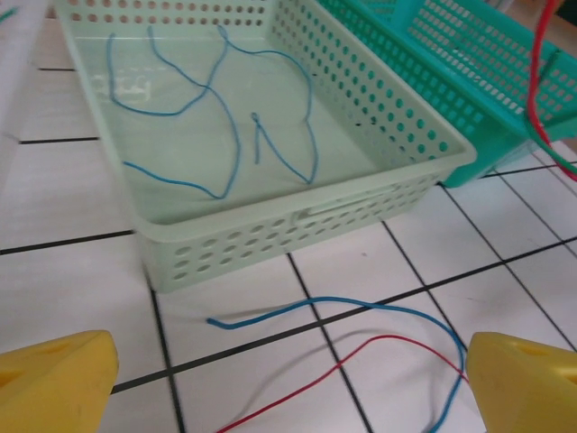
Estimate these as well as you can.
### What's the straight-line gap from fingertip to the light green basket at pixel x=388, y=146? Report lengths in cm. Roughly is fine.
roughly 28 centimetres

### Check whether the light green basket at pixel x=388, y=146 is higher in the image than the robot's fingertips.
yes

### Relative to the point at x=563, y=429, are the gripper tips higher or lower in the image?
higher

